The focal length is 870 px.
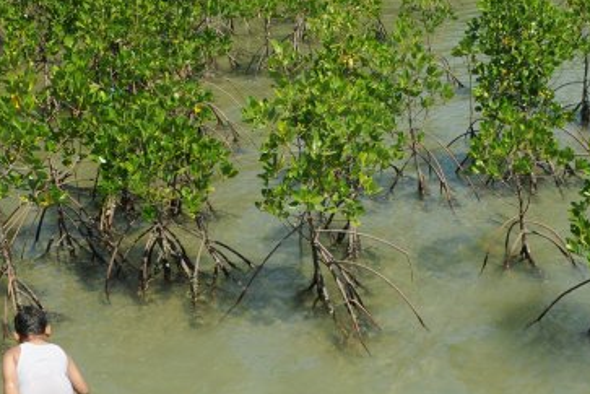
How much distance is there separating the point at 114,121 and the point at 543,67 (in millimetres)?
6606

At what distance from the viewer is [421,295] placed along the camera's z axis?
11.1 m

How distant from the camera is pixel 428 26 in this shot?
18238mm

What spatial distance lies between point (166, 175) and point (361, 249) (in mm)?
3075

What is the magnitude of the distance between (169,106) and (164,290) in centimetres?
237

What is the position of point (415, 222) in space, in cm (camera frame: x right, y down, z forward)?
(182, 37, 1312)

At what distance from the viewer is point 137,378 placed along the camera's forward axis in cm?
965

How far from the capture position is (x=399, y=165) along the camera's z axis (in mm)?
15207

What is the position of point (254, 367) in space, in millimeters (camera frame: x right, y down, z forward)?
(-446, 1867, 9780)

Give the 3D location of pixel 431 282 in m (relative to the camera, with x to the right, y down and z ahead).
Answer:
(1.79, 1.11, 11.41)

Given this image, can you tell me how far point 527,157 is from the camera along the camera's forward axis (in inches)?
468

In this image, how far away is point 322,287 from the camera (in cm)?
1050

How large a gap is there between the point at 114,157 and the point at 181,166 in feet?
2.68

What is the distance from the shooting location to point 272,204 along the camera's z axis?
32.5ft

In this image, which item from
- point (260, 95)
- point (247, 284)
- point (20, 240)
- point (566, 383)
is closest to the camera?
point (566, 383)

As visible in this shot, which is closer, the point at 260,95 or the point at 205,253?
the point at 205,253

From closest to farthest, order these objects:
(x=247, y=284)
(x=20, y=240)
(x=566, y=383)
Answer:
1. (x=566, y=383)
2. (x=247, y=284)
3. (x=20, y=240)

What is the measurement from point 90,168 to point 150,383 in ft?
23.3

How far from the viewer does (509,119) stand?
1151 centimetres

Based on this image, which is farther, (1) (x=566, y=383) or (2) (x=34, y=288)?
(2) (x=34, y=288)

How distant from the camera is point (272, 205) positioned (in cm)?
992

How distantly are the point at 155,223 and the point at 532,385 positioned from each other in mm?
4810

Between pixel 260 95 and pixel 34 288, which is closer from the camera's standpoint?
pixel 34 288
